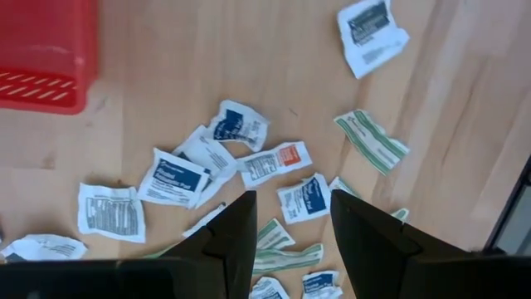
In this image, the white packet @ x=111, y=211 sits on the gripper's left.
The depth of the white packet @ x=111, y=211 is 0.220 m.
